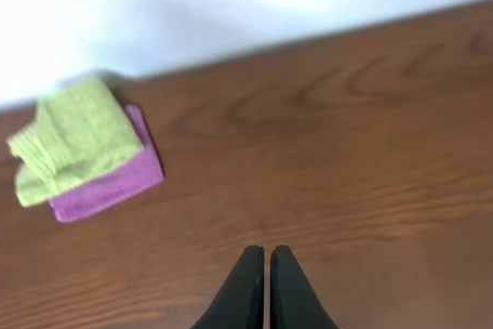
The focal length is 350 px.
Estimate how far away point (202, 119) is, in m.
0.56
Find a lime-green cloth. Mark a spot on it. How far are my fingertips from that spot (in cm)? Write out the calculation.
Where the fingertips would meet: at (261, 262), depth ≈ 9.5 cm
Lime-green cloth: at (79, 141), depth ≈ 48.0 cm
Forward = object depth - fingertip depth = 48.0 - 9.5 = 38.5 cm
Right of the fingertips ≈ -25.4 cm
Down from the fingertips ≈ -2.9 cm
Straight-line distance = √(forward² + right² + down²) = √(38.5² + (-25.4)² + (-2.9)²) = 46.2 cm
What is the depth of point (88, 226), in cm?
49.4
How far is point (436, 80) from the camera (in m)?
0.59
